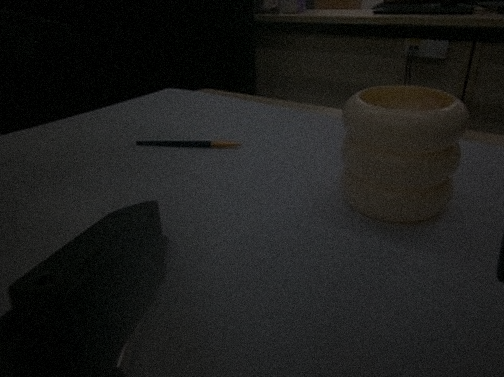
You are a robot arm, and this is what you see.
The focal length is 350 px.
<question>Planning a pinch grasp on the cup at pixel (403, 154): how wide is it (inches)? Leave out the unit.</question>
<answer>3.8</answer>
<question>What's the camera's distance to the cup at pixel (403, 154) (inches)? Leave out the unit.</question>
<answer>10.5</answer>
